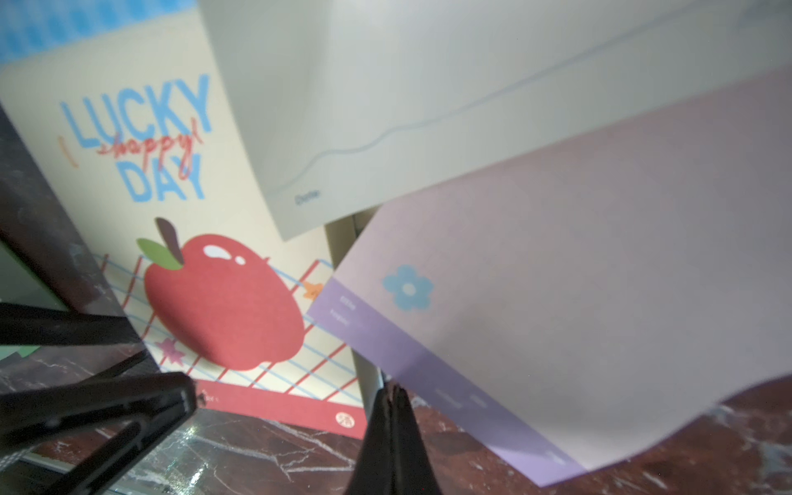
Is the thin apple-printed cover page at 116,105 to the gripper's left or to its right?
left
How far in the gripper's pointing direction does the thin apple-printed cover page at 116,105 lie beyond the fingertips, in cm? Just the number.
1.4
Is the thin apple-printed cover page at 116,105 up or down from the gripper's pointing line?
up
